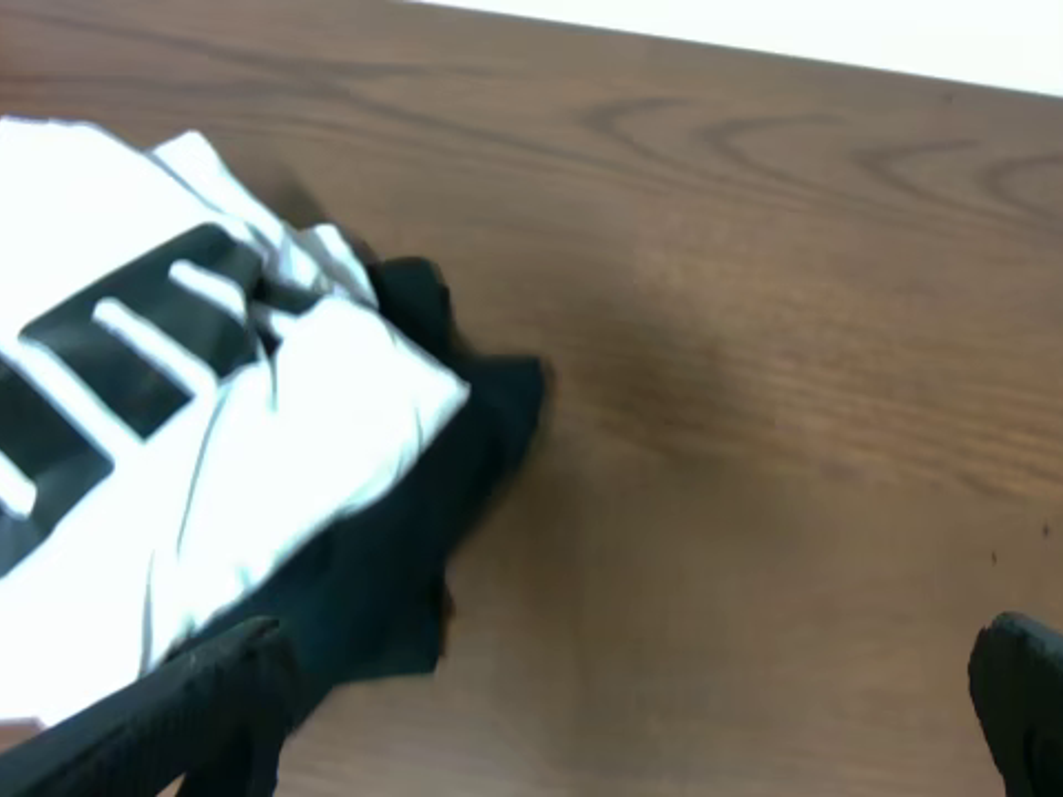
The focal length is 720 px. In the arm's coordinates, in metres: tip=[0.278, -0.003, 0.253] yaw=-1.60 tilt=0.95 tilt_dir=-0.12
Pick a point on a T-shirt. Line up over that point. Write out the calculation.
T-shirt: pixel (182, 401)
Going straight down, the gripper lands at: (564, 740)
Error right in the picture ~ -0.132 m
Error up in the picture ~ 0.090 m
Picture right, in the arm's axes = (cos(yaw), sin(yaw)) = (cos(-1.60), sin(-1.60)) = (-0.029, -1.000)
Picture up, in the arm's axes = (-sin(yaw), cos(yaw)) = (1.000, -0.029)
Move = error right * picture right + error up * picture up = -0.132 * (-0.029, -1.000) + 0.090 * (1.000, -0.029) = (0.094, 0.129) m
New position = tip + move = (0.278, -0.003) + (0.094, 0.129) = (0.372, 0.126) m
Distance to move = sqrt(0.094**2 + 0.129**2) = 0.160 m
Lined up already (within 0.02 m)? 0.160 >= 0.02, so no
